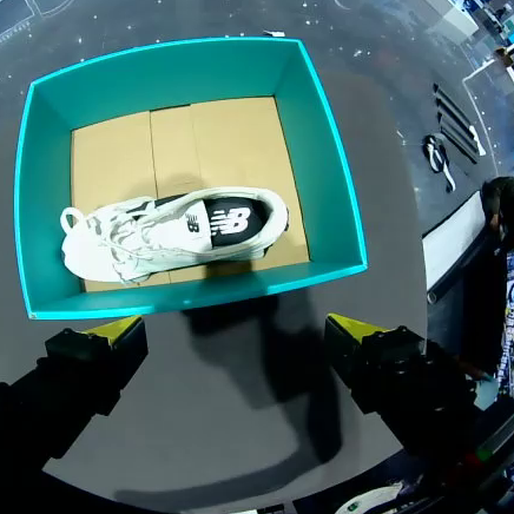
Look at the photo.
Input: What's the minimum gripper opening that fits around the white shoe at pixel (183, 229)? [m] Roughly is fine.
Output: 0.08 meters
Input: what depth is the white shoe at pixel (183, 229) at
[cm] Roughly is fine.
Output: 26 centimeters
